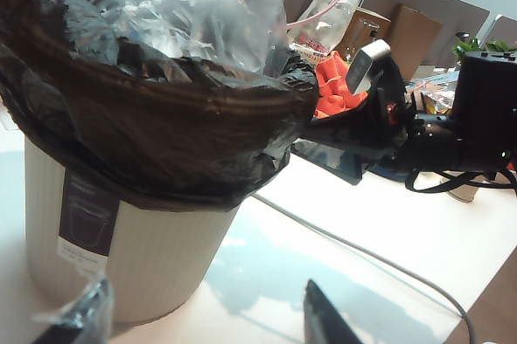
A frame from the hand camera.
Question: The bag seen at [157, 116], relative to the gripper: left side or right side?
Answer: left

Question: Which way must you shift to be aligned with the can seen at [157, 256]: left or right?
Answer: left

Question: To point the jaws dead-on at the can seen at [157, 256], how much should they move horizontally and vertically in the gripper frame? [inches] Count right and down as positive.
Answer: [-2.5, 6.4]

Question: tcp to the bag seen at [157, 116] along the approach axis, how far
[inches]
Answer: 5.5

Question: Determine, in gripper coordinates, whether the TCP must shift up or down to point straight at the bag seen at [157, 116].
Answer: down

